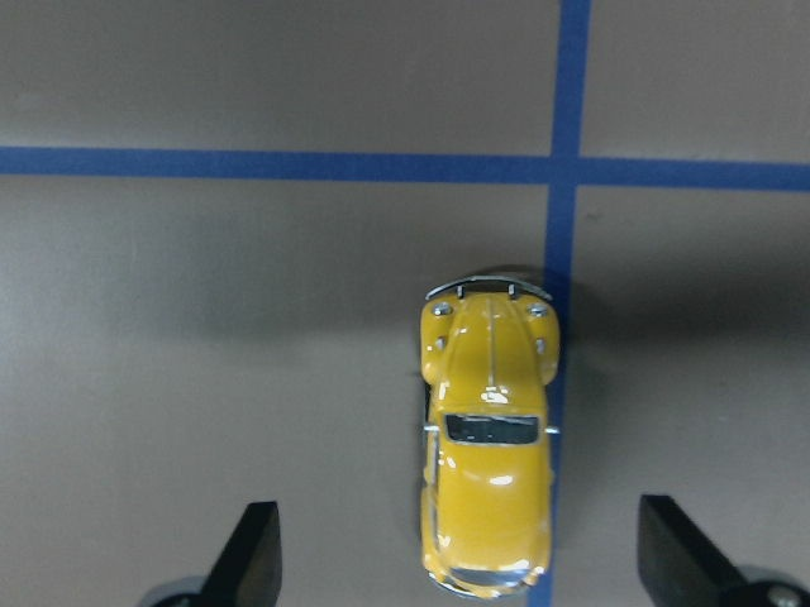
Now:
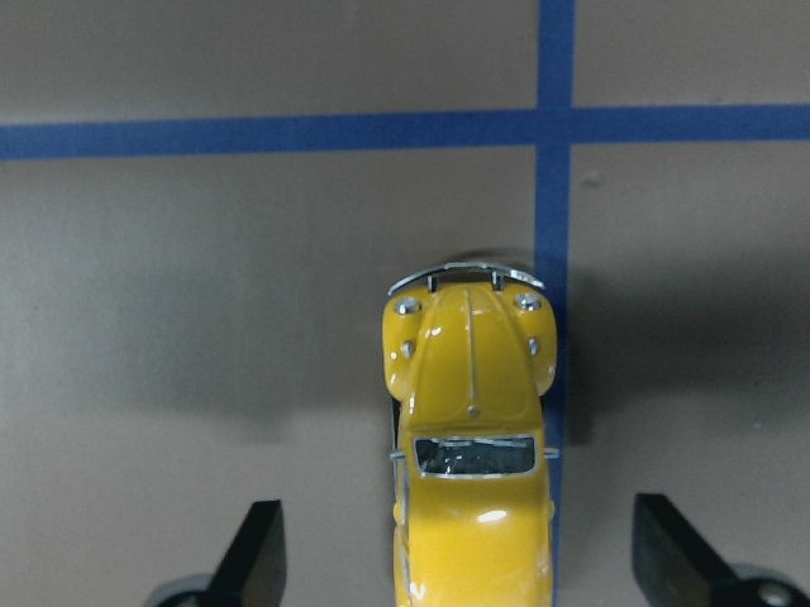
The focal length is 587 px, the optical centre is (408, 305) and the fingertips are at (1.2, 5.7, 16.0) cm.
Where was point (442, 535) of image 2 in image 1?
[464, 492]
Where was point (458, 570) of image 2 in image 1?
[476, 523]
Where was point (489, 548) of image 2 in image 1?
[501, 505]
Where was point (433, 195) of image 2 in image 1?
[463, 221]
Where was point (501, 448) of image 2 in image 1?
[512, 424]
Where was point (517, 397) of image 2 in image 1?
[526, 385]
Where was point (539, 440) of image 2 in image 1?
[543, 420]
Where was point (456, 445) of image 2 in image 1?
[476, 420]
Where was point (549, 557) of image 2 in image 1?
[549, 518]
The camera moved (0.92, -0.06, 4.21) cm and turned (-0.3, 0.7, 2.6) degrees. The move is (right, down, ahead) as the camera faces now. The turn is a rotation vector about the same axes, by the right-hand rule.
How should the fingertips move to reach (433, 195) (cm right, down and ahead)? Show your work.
In image 1: (463, 221)
Lens distortion: small
Corrected for the turn = (463, 221) rotated by (0.3, -0.7, -2.6) degrees = (452, 216)
Disparity in y = 216 - 195 = 21 px
Pixels from centre = 216 - 305 = -89 px
Depth = (focal length * move down - pixels from centre * move ahead) / disparity = (587 * (-0.06) - (-89) * 4.21) / 21 = (-35.22 - (-374.69)) / 21 = 339.47 / 21 = 16.2 cm
Right of the camera = (x - centre x) * depth / focal length = (433 - 408) * 16.2 / 587 = 0.7 cm
Down from the camera = (y - centre y) * depth / focal length = (195 - 305) * 16.2 / 587 = -3.0 cm
From the fingertips = (right, down, depth) - fingertips = (0.7, -3.0, 16.2) - (1.2, 5.7, 16.0) = (-0.5, -8.7, 0.2) cm
Is that point where the fingertips would close? no
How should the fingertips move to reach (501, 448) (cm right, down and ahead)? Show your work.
In image 1: (512, 424)
Lens distortion: small
Corrected for the turn = (512, 424) rotated by (0.3, -0.7, -2.6) degrees = (510, 416)
Disparity in y = 416 - 448 = -32 px
Pixels from centre = 416 - 305 = 111 px
Depth = (focal length * move down - pixels from centre * move ahead) / disparity = (587 * (-0.06) - 111 * 4.21) / (-32) = (-35.22 - 467.31) / (-32) = -502.53 / (-32) = 15.7 cm
Right of the camera = (x - centre x) * depth / focal length = (501 - 408) * 15.7 / 587 = 2.5 cm
Down from the camera = (y - centre y) * depth / focal length = (448 - 305) * 15.7 / 587 = 3.8 cm
From the fingertips = (right, down, depth) - fingertips = (2.5, 3.8, 15.7) - (1.2, 5.7, 16.0) = (1.3, -1.9, -0.3) cm
Is that point where the fingertips would close? no
